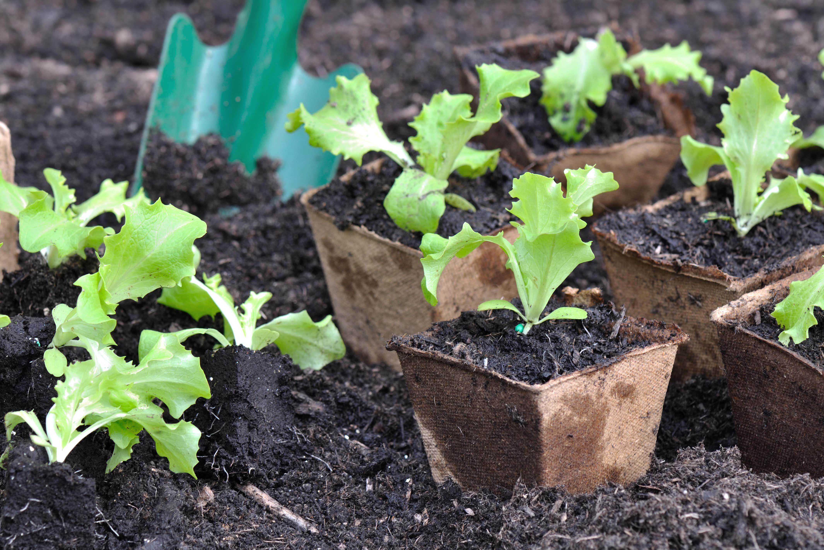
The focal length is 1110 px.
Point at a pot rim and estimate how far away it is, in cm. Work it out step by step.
Pixel: (557, 380)
Opposite edges: (386, 348), (688, 338)
Size in pixels = √((688 - 386)² + (348 - 338)²) = 302 px
True size ≈ 9.9 cm
Distance from the camera = focal length × true size / size in pixels = 1110 × 9.9 / 302 = 36.4 cm
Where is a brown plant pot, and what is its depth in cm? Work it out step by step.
Pixel: (541, 416)
Opposite edges: (420, 426), (662, 404)
Size in pixels = √((662 - 420)² + (426 - 404)²) = 243 px
True size ≈ 8.1 cm
Distance from the camera = focal length × true size / size in pixels = 1110 × 8.1 / 243 = 37.0 cm
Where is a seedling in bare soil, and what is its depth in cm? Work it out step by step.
Pixel: (109, 371)
Opposite edges: (106, 470), (158, 200)
Size in pixels = √((158 - 106)² + (470 - 200)²) = 275 px
True size ≈ 9.0 cm
Distance from the camera = focal length × true size / size in pixels = 1110 × 9.0 / 275 = 36.3 cm
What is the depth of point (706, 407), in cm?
43.0
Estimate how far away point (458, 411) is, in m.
0.38
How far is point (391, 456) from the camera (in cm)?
41.6
